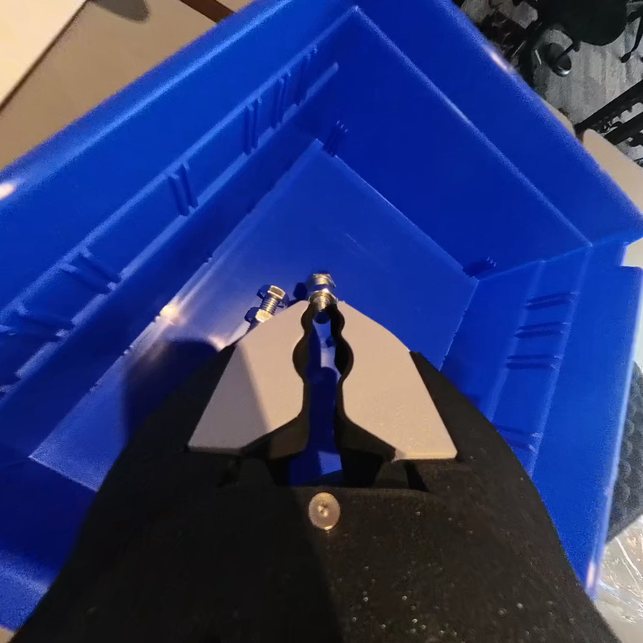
Please tell me the depth of the table seen at (52, 73) as seen from the camera. Give it in centimeters. Round it.
Answer:
16 centimeters
Find out if the point at (102, 339) is farther than 7 centimeters from the camera
Yes or no?
Answer:
Yes
Say which is more distant from the camera: the point at (481, 156) or the point at (118, 134).
Answer:
The point at (481, 156)
Find the distance between the point at (327, 207) and the camera. Give it in centimeters. Round it.
Answer:
20 centimeters
From this vantage point, how far off is the point at (300, 15) in centimeters? Round it.
Answer:
11 centimeters
Depth estimate for the point at (243, 198), please. Give it in centimeters. Round it.
Answer:
16 centimeters
How far does the camera sit from the point at (51, 36) in centimeters? Round it.
Answer:
16 centimeters
Find the distance between the point at (51, 36) and the table seen at (52, 73). Give it in centimeters. Round it.
Answer:
2 centimeters
